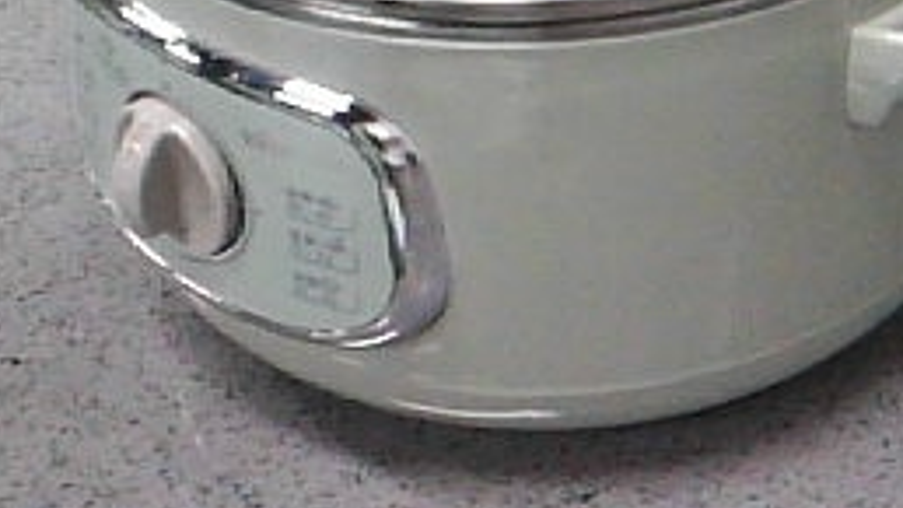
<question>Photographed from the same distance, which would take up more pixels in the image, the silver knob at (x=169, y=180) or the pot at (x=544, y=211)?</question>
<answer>the pot</answer>
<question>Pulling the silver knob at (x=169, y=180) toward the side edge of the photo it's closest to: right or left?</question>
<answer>left</answer>
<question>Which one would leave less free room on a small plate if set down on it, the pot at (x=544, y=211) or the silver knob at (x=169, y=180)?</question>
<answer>the pot</answer>
